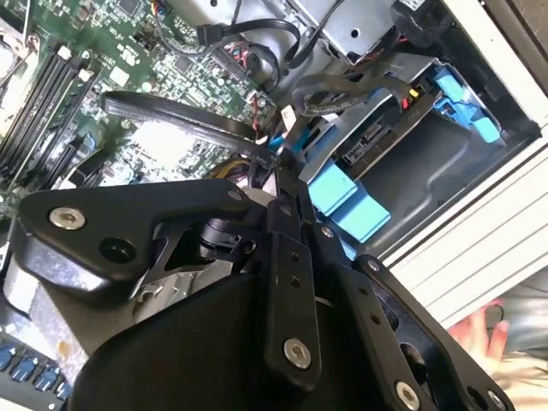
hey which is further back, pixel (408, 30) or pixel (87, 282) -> Pixel (408, 30)
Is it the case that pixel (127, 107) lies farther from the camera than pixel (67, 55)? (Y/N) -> N
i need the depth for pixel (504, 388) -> 60.6 cm
